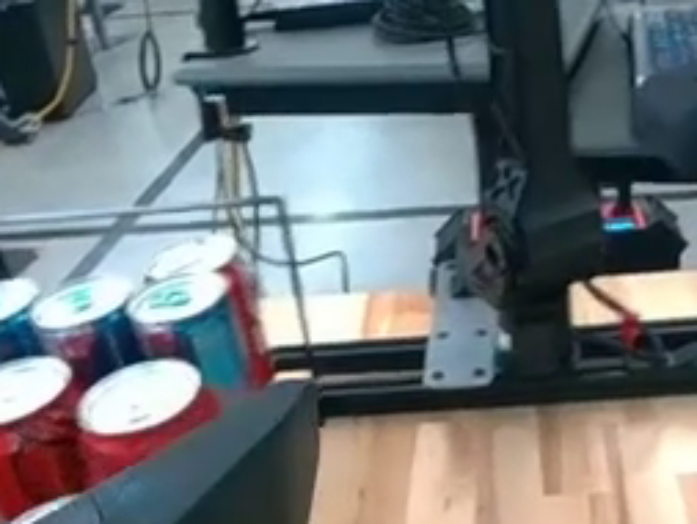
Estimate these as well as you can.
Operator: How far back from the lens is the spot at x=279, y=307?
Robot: approximately 82.7 cm
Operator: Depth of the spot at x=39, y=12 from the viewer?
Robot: approximately 433.6 cm
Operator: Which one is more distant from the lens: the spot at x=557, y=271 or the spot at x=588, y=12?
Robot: the spot at x=588, y=12
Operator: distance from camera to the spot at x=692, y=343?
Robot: approximately 65.4 cm
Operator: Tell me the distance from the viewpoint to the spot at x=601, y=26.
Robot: approximately 125.5 cm
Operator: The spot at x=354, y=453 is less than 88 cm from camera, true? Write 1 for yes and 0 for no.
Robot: 1
